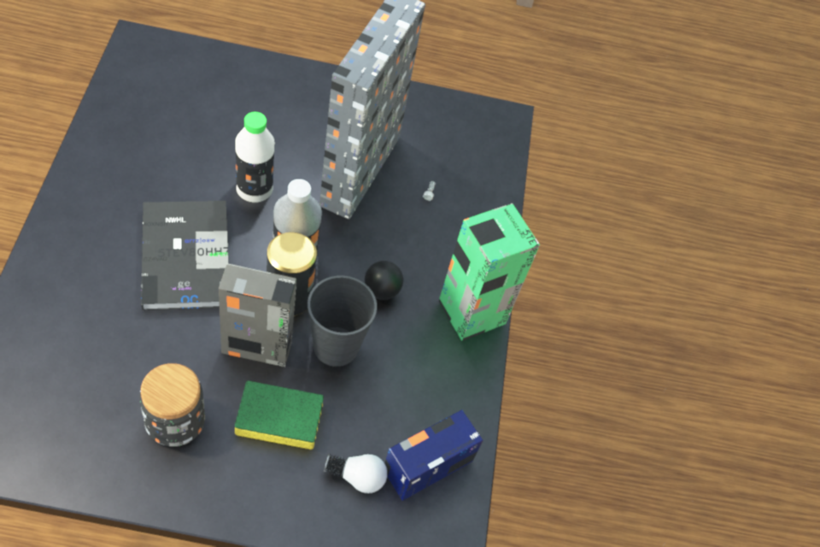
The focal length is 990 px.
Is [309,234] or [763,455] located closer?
[309,234]

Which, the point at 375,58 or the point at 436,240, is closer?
the point at 375,58

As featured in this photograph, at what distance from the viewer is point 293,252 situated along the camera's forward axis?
132.6cm

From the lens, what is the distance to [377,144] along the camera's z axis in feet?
4.870

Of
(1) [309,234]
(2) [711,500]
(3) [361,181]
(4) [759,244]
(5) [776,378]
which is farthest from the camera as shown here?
(4) [759,244]

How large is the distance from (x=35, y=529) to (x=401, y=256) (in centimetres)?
101.2

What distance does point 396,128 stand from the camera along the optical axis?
61.73 inches

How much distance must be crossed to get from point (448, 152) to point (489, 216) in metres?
0.348

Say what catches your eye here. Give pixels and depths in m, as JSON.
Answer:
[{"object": "bulb", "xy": [360, 471], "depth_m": 1.253}, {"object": "jar", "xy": [172, 404], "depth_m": 1.213}]

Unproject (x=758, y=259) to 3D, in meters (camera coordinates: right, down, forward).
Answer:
(0.908, -0.037, 2.582)

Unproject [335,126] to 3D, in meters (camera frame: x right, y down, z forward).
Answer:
(-0.103, -0.203, 1.364)

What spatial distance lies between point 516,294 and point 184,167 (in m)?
0.554

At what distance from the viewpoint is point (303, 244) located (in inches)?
52.56

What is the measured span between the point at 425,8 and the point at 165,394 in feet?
6.481

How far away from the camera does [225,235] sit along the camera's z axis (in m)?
1.452

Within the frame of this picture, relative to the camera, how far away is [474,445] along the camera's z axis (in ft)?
4.157

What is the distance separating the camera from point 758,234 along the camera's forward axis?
8.621 feet

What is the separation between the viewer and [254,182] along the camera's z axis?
1472mm
